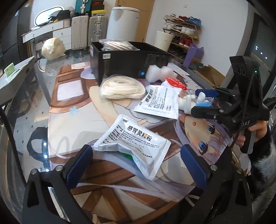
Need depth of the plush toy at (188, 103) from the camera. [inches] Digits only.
6.9
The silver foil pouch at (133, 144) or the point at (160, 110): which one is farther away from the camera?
point at (160, 110)
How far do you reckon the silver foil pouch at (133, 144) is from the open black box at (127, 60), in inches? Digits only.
6.2
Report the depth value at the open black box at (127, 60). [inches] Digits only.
7.4
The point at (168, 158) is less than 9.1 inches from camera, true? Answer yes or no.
yes
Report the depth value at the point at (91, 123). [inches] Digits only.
5.6
